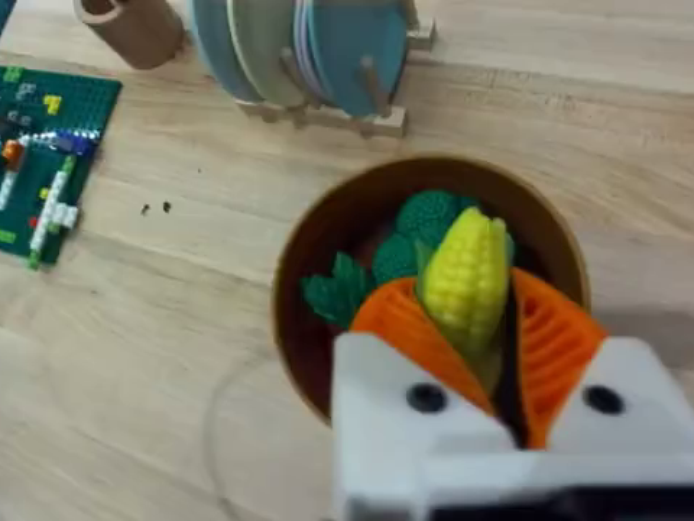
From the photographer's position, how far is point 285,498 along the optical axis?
1.054ft

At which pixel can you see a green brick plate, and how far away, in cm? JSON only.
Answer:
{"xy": [12, 161], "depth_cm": 43.0}

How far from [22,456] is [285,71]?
0.33 meters

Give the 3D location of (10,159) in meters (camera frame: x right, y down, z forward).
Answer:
(-0.278, -0.083, 0.428)

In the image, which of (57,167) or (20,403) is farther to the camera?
(57,167)

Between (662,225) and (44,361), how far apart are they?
0.43 metres

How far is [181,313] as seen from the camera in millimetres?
372

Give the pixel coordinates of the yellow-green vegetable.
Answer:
(467,268)

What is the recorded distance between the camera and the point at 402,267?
23.9 cm

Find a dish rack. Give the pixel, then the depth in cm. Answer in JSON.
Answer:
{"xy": [369, 125], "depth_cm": 36.2}

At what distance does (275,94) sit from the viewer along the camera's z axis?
1.095 ft

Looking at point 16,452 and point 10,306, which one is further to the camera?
point 10,306

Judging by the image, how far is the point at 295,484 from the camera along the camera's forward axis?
1.057ft

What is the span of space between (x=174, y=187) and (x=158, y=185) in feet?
0.05

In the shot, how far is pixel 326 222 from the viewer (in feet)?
0.88

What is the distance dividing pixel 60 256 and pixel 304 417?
0.24 m

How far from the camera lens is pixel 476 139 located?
34.8 centimetres

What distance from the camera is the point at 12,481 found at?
0.37m

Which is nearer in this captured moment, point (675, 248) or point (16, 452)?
point (675, 248)

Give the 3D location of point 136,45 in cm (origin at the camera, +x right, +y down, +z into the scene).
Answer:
(-16.6, -16.9, 41.2)

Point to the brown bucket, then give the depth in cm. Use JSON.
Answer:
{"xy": [310, 251], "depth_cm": 26.8}
